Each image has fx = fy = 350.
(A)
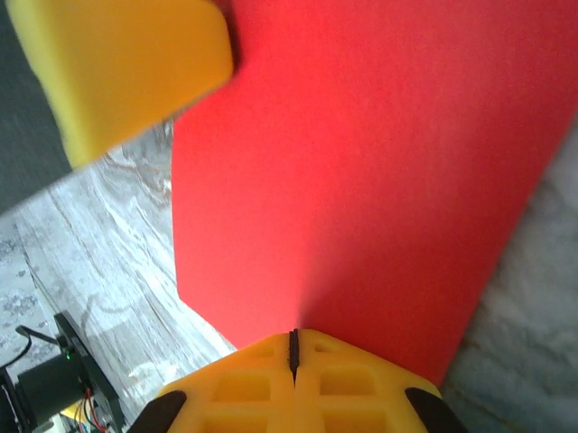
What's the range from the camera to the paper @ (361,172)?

2.6 in

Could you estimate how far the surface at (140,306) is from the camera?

7.7 in

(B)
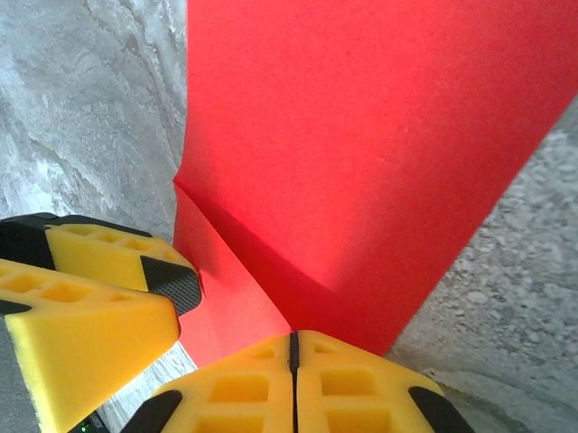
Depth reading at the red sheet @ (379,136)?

2.9 in

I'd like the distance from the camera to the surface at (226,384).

2.8 in

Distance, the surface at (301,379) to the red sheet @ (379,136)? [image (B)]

2.0 in

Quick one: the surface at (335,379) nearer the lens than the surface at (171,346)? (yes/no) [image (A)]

Yes

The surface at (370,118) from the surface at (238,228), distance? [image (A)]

2.1 in

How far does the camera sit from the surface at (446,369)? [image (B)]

3.0 in

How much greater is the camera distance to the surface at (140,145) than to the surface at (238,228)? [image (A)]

1.2 in

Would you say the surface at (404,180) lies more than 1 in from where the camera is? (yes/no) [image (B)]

Yes

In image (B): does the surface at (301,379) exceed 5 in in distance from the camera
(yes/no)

No

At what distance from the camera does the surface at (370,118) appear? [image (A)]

2.4 in

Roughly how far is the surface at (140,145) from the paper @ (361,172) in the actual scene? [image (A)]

3.8 in

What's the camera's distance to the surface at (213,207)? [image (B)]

4.9 in

